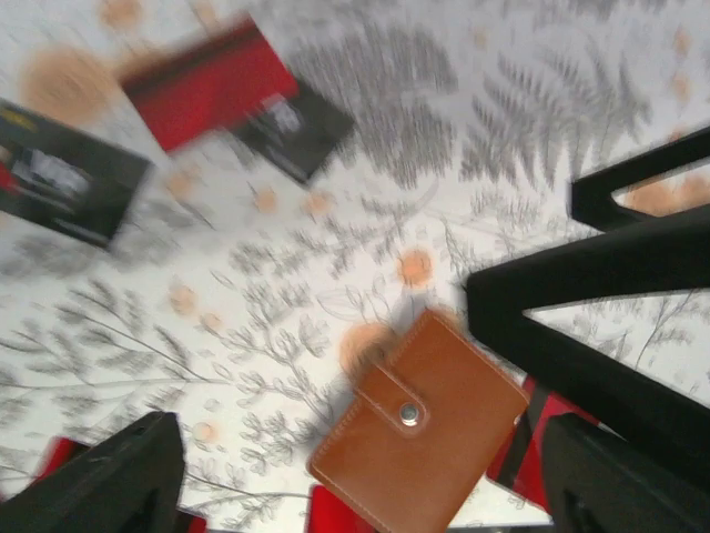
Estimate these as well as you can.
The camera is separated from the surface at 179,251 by 24.9 centimetres.
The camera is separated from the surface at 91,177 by 24.6 centimetres.
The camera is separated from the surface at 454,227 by 28.2 centimetres.
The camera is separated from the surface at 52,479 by 6.9 centimetres.
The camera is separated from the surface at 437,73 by 29.7 centimetres.
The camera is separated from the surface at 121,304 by 23.9 centimetres.
